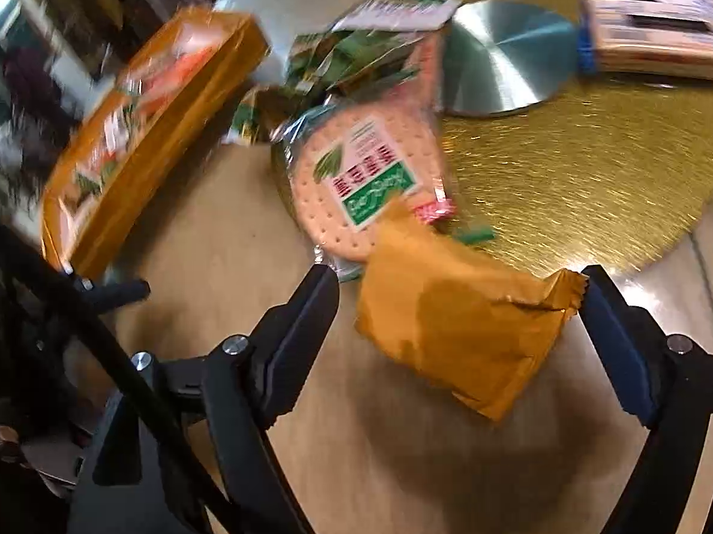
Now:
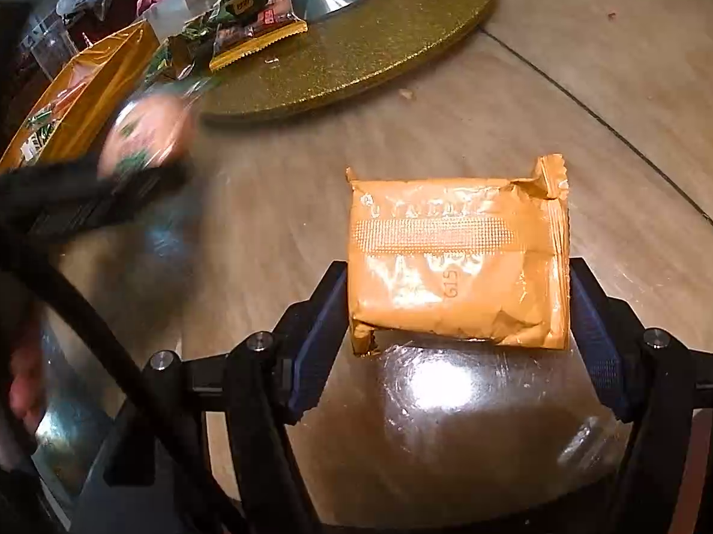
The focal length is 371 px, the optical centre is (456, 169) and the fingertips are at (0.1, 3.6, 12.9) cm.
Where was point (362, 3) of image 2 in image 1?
[544, 104]
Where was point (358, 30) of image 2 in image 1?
[532, 151]
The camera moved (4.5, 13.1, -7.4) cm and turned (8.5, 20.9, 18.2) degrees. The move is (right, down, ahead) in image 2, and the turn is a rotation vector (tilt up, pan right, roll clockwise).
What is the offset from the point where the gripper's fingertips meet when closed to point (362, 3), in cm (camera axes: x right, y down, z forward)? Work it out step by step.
Same point in image 1: (544, 104)
Lens distortion: too large to triangulate
Depth ≈ 28.0 cm
Right of the camera ≈ -7.9 cm
Down from the camera ≈ -13.9 cm
From the fingertips = (right, down, depth) − fingertips = (-7.9, -13.9, 28.0) − (0.1, 3.6, 12.9) = (-8.0, -17.5, 15.1) cm
Is that point where the fingertips would close? no
